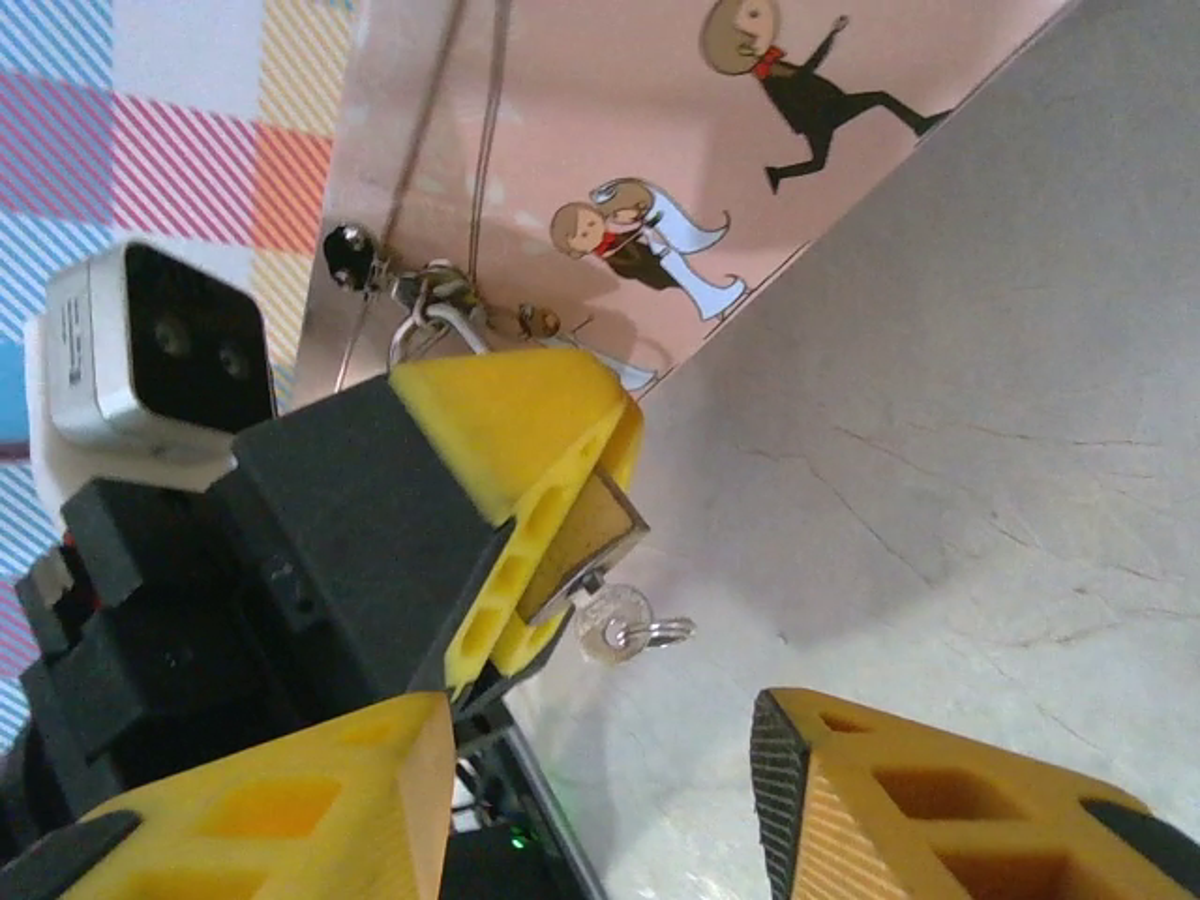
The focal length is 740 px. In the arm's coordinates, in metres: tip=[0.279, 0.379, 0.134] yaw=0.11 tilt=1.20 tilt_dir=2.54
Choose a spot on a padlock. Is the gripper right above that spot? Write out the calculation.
Padlock: at (597, 535)
Going straight down, the gripper lands at: (1145, 672)
Gap right in the image: about -0.036 m
Gap up in the image: about 0.028 m
Image right, in the arm's axes = (cos(yaw), sin(yaw)) = (cos(0.11), sin(0.11)) = (0.994, 0.110)
Image up, in the arm's axes = (-sin(yaw), cos(yaw)) = (-0.110, 0.994)
Move = gap right * image right + gap up * image up = -0.036 * (0.994, 0.110) + 0.028 * (-0.110, 0.994) = (-0.039, 0.024) m
New position = tip + move = (0.279, 0.379) + (-0.039, 0.024) = (0.240, 0.403) m
Length of the move = sqrt((-0.039)^2 + 0.024^2) = 0.046 m
Lined up (within 0.02 m)? 0.046 >= 0.02, so no
